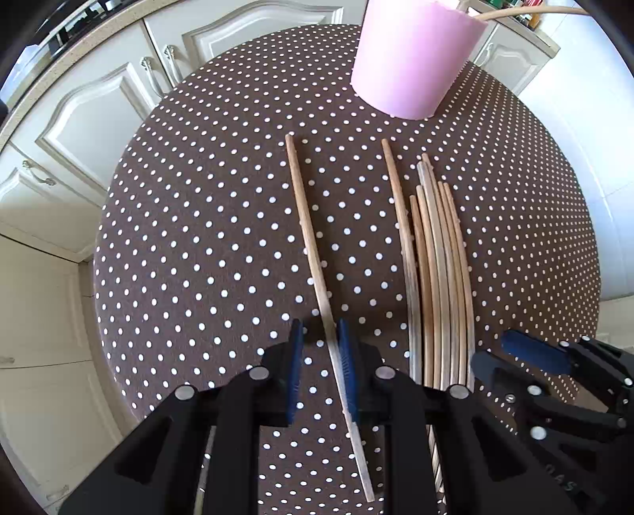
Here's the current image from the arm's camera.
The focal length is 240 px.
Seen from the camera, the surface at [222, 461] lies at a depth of 4.0 cm.
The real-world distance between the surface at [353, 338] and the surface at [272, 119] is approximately 15.5 cm.
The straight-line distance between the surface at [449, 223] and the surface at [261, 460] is 19.5 cm.
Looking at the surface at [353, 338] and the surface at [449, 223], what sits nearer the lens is the surface at [353, 338].
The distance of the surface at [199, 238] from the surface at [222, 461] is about 12.4 cm.
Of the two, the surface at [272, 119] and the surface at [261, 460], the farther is the surface at [272, 119].
